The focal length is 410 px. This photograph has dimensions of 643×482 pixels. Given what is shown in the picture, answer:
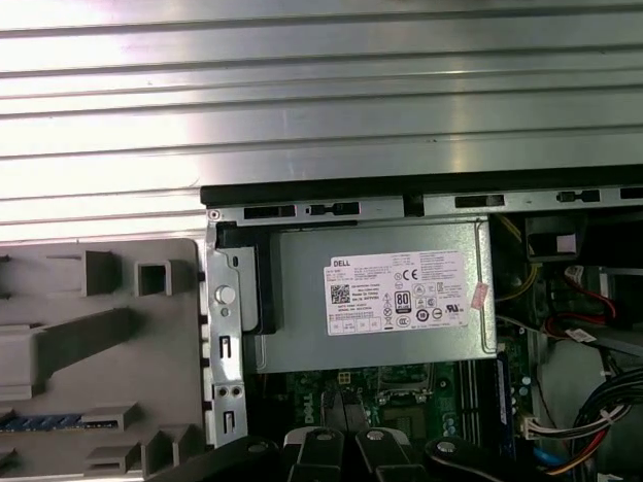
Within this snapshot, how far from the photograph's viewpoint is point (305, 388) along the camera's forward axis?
1.176 feet

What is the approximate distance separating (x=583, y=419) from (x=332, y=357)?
237mm

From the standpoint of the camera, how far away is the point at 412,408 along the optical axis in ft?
1.18

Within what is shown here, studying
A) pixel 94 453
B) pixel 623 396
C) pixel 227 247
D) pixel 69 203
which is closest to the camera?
pixel 227 247

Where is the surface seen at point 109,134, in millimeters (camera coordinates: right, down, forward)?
(-200, -101, 382)

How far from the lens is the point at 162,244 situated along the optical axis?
0.37m

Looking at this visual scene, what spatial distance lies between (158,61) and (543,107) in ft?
1.23

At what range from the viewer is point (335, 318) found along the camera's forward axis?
8.75 inches

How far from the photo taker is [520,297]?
1.239 feet

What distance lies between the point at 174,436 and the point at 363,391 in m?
0.17

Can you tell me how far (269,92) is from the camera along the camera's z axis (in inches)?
15.30

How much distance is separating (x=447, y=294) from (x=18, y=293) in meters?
0.38

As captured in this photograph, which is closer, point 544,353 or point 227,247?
point 227,247

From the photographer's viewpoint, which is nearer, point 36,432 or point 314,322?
point 314,322

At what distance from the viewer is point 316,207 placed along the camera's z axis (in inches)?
8.42

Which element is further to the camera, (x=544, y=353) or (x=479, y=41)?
(x=479, y=41)

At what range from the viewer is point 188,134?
15.12 inches

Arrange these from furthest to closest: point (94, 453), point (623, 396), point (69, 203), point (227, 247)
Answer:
point (69, 203)
point (94, 453)
point (623, 396)
point (227, 247)

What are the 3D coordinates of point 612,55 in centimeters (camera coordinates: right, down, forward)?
(28.6, -18.3, 40.1)

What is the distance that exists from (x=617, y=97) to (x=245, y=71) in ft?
1.19

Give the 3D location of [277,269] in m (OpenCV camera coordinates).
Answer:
(-0.024, 0.015, 0.222)

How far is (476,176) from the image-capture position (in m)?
0.22

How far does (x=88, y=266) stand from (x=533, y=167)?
41.2cm
